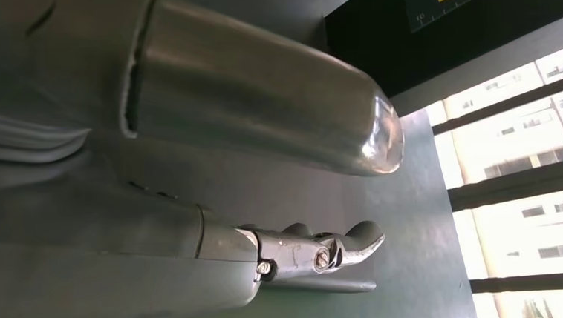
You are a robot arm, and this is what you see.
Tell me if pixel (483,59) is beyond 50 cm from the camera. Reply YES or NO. NO.
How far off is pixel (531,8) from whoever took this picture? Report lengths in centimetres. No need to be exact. About 18 cm.
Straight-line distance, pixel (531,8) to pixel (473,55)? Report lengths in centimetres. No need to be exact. Somewhere around 4 cm.
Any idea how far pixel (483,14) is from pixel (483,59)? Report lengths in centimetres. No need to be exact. Close to 3 cm.
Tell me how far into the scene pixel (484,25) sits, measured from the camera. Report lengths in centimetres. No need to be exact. 20 cm from the camera.
